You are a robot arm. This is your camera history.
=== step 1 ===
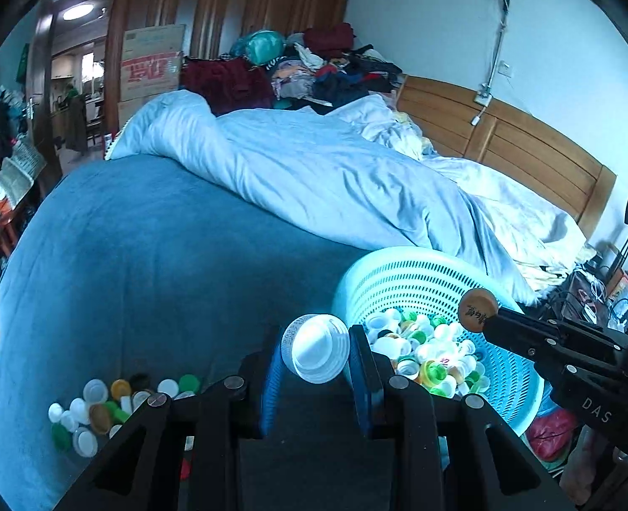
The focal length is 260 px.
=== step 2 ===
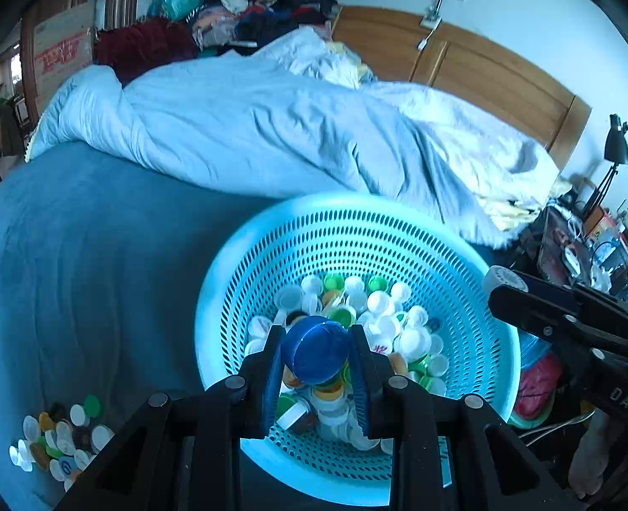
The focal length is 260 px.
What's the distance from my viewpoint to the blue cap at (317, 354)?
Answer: Depth: 10.7 centimetres.
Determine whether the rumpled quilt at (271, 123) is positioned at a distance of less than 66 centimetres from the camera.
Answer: yes
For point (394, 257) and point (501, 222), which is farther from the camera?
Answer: Probably point (501, 222).
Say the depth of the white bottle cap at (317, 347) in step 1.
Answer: Roughly 10.2 centimetres.
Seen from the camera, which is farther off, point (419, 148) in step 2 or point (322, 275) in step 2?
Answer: Point (419, 148) in step 2.
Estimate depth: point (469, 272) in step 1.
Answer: Around 42.0 centimetres.
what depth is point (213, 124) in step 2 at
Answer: Roughly 51.8 centimetres.
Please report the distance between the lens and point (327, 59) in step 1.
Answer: Close to 145.1 centimetres.
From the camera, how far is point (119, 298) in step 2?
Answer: 29.3 centimetres.
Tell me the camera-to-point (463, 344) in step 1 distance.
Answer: Depth: 38.2 centimetres.
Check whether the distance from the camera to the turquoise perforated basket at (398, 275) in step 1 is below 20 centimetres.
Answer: no
